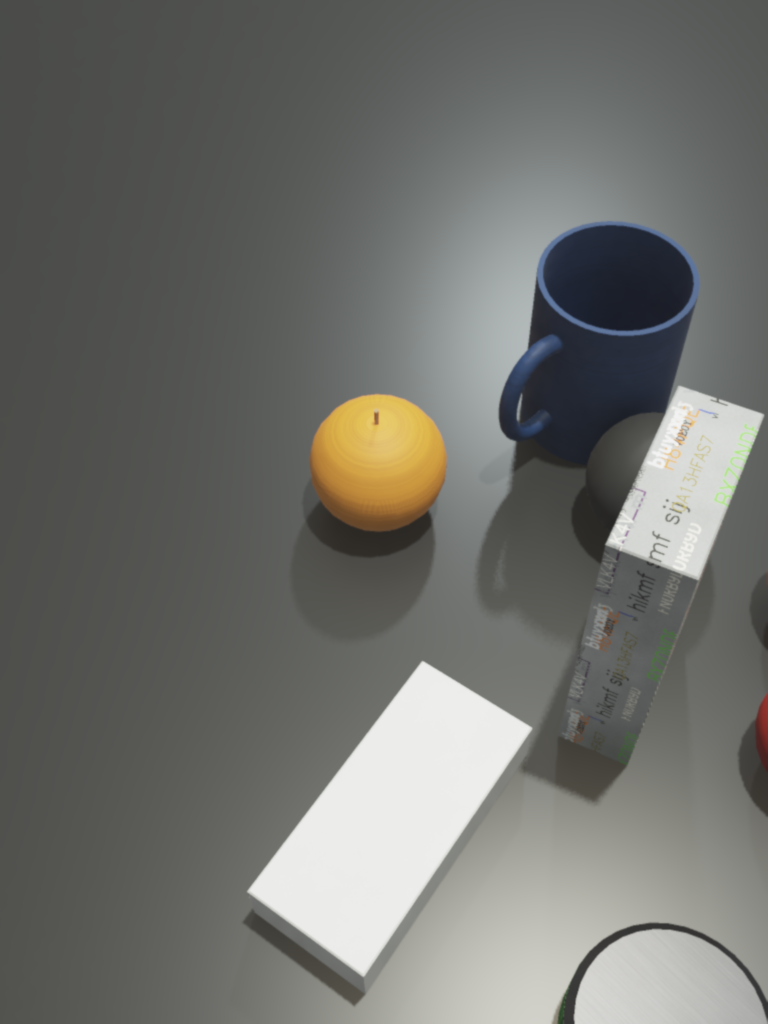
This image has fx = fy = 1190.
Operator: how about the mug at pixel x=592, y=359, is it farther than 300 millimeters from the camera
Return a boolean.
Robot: True
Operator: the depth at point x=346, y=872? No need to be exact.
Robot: About 517 millimeters.
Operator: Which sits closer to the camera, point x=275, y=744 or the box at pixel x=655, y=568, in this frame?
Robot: The box at pixel x=655, y=568 sits closer.
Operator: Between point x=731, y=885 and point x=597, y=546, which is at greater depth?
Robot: Point x=597, y=546 is further.
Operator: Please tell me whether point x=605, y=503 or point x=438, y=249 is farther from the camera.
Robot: My answer is point x=438, y=249.
